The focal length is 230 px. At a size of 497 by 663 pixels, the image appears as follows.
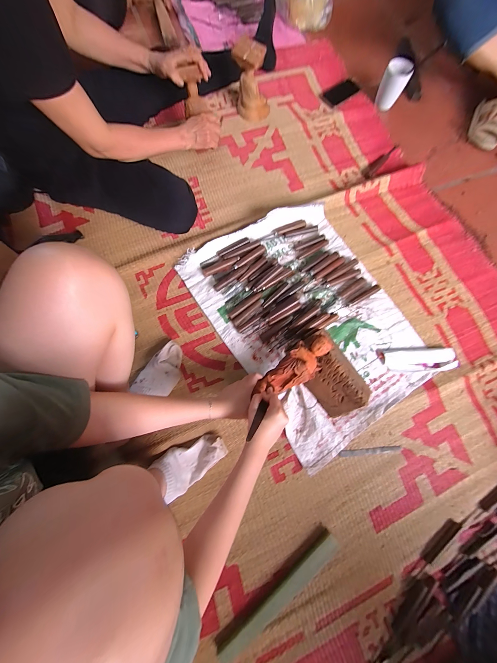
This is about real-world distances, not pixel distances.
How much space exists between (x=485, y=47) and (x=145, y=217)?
48.92 inches

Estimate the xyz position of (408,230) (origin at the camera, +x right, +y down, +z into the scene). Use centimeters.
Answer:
(51.5, -32.3, 75.2)

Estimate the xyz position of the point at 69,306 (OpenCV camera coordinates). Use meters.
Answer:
(-0.215, -0.030, 0.282)

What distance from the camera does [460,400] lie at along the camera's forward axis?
2.054 ft

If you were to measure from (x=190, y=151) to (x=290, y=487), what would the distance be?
1.055m

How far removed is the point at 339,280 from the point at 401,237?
0.879 feet

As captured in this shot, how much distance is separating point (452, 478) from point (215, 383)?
2.100 feet

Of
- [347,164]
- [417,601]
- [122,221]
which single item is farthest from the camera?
[347,164]

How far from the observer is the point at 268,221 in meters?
0.695

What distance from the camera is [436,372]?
0.635 metres

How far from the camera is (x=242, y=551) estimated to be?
21.24 inches

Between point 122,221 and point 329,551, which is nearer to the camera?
point 329,551

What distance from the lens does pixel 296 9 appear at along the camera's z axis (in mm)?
919

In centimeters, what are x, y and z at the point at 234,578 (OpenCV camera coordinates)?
(-3.3, 56.0, 53.0)

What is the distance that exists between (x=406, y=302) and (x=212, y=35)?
126.7 centimetres

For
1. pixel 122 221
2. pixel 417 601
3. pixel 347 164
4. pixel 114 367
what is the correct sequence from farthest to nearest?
pixel 347 164
pixel 122 221
pixel 417 601
pixel 114 367

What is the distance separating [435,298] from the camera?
2.307 feet

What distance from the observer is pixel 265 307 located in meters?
0.670

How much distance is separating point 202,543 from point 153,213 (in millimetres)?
731

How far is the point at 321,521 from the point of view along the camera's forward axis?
557mm

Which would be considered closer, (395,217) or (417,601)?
(417,601)

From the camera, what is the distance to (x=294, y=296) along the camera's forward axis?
66.9cm

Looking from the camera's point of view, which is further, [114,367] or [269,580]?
[269,580]
